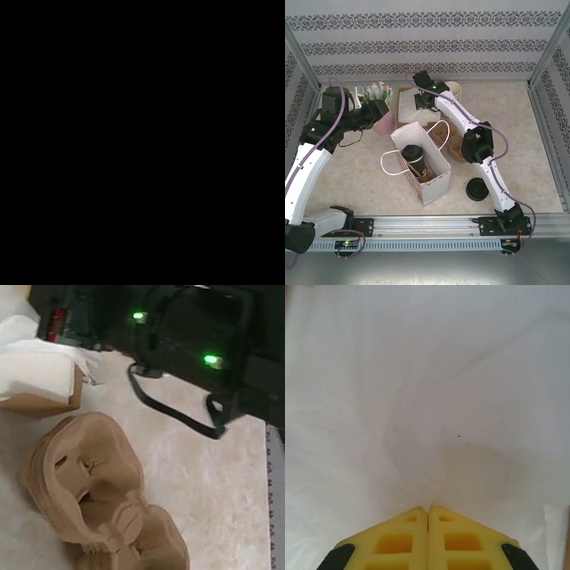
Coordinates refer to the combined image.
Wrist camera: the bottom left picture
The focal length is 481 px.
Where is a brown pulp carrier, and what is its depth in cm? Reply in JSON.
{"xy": [104, 502], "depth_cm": 45.6}
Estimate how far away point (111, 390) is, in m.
0.559
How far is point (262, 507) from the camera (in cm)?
81.1
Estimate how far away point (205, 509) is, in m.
0.677
